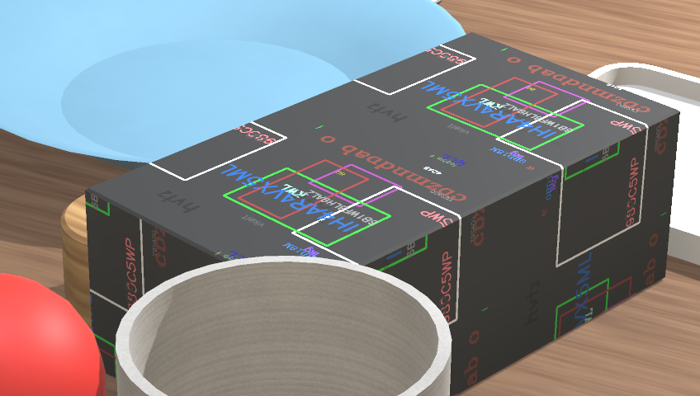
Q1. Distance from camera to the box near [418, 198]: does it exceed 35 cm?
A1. yes

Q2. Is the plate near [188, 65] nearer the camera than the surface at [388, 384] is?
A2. no

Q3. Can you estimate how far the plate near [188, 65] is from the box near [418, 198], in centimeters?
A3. 23.9

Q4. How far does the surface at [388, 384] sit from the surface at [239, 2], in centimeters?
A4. 35.5

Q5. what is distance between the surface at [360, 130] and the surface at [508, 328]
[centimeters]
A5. 7.4

